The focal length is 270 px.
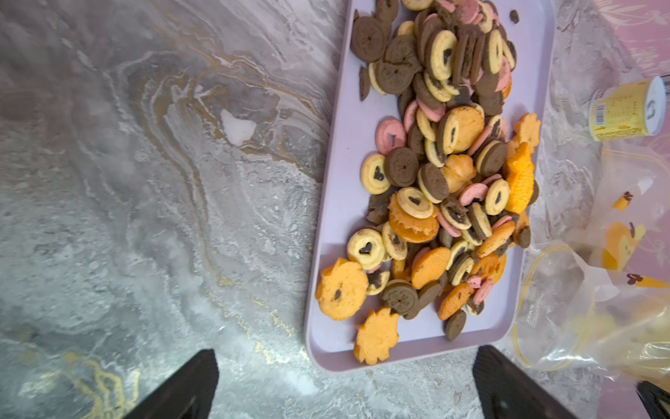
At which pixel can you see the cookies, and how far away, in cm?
(435,160), 22.5 cm

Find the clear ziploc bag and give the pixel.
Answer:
(567, 304)

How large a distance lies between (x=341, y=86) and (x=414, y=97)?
7.1cm

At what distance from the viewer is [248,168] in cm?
17.7

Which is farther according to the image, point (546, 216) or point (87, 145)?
point (546, 216)

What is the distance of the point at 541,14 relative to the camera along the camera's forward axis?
306 millimetres

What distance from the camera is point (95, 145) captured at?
0.469 feet

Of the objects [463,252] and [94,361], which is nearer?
[94,361]

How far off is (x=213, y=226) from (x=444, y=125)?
0.597ft

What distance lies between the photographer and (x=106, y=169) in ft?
0.48

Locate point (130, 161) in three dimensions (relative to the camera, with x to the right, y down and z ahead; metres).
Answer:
(-0.110, -0.024, 0.150)

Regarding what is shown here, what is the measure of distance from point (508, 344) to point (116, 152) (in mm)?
433

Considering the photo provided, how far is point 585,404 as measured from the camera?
46.6 centimetres

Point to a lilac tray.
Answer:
(341, 205)

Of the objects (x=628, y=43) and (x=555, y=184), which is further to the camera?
(x=628, y=43)

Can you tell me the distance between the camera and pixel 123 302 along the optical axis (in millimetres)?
153

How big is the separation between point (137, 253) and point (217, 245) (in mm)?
40

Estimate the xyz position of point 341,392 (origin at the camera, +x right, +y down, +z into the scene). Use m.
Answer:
(0.006, 0.143, 0.223)

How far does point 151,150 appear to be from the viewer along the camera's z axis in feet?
0.50

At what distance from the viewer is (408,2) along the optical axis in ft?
0.68
